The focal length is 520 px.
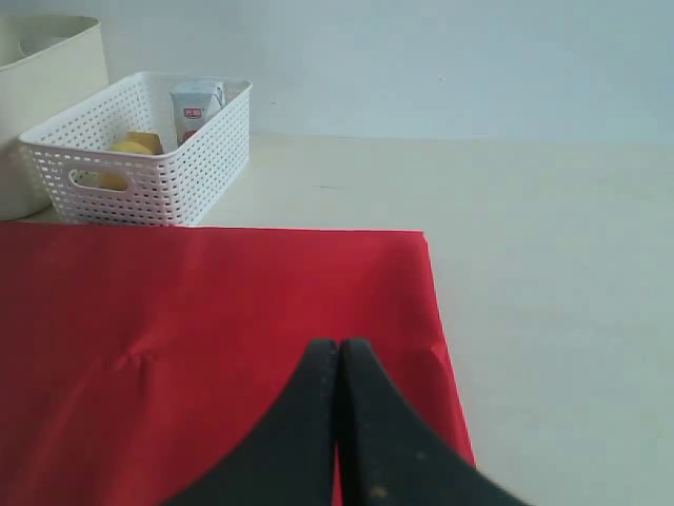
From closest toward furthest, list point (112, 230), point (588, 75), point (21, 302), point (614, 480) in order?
point (614, 480) < point (21, 302) < point (112, 230) < point (588, 75)

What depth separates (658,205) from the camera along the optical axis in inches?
21.36

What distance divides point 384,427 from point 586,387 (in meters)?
0.314

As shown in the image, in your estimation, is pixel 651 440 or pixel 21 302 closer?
pixel 651 440

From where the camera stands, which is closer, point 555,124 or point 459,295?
point 459,295

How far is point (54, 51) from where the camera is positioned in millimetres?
492

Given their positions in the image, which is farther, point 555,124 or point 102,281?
point 555,124

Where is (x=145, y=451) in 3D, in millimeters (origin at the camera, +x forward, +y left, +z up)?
(291, 105, -122)

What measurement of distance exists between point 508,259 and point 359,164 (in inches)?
8.75

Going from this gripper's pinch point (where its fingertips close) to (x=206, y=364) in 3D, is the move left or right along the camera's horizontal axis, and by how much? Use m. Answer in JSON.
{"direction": "left", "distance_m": 0.086}

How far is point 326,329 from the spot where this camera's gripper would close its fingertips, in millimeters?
251

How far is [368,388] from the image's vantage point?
0.092 metres

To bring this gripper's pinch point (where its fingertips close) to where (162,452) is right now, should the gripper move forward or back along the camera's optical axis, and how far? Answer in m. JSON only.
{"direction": "forward", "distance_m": 0.171}

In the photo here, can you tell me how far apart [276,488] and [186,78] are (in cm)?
60.7

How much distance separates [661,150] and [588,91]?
0.428 ft

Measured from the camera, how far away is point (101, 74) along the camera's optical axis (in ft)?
1.919

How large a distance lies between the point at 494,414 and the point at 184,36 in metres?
0.539

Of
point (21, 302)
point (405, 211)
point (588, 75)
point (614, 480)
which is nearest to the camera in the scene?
point (614, 480)

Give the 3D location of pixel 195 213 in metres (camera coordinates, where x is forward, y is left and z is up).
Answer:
(0.496, 0.133, 0.018)

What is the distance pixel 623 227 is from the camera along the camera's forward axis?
50.6 centimetres

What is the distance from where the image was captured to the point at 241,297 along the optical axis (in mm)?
395

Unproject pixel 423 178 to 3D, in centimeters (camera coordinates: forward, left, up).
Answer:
(58.3, -10.0, 6.0)

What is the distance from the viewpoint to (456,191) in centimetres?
56.1

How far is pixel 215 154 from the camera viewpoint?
1.692 feet

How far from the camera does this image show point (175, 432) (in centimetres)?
30.1

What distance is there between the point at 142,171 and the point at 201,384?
19.5cm

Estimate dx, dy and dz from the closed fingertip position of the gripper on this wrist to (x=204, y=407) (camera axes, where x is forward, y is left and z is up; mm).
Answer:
(195, 80, -72)
